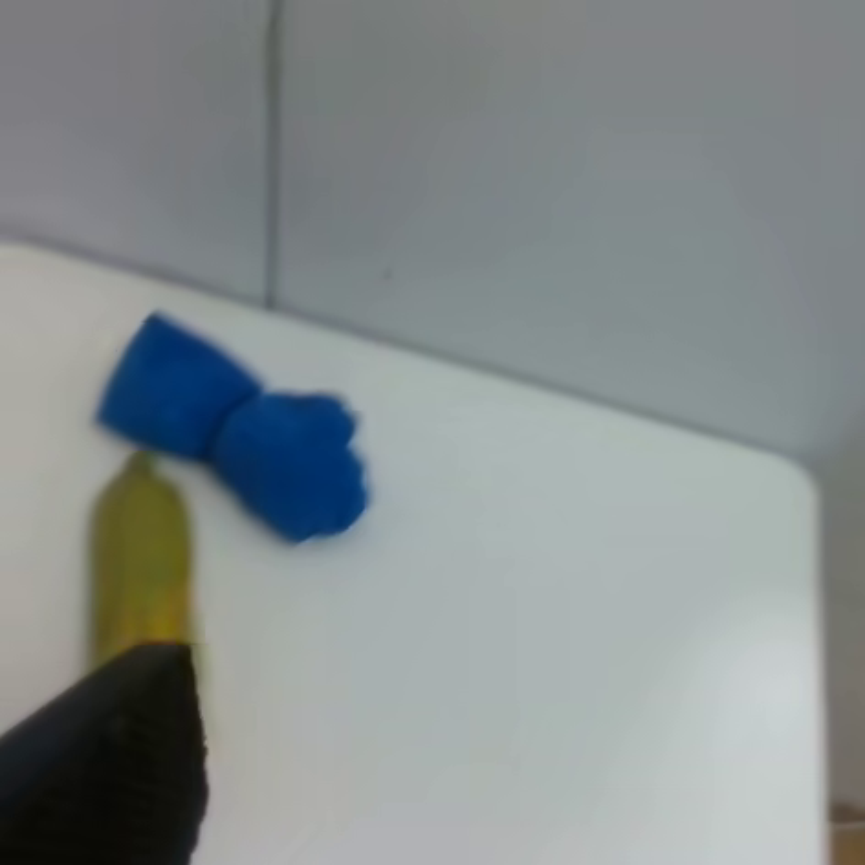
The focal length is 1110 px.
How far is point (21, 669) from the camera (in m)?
0.580
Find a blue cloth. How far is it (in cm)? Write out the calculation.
Position in the image: (180, 398)
Edge pixels: (124, 351), (365, 501)
Size in the image = sqrt((365 - 124)^2 + (501 - 351)^2) = 284 px
Real size: about 16.9 cm
Distance from the camera = focal length * real size / size in the image = 1110 * 16.9 / 284 = 66.1 cm
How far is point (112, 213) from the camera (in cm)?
69.3
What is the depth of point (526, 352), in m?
0.756
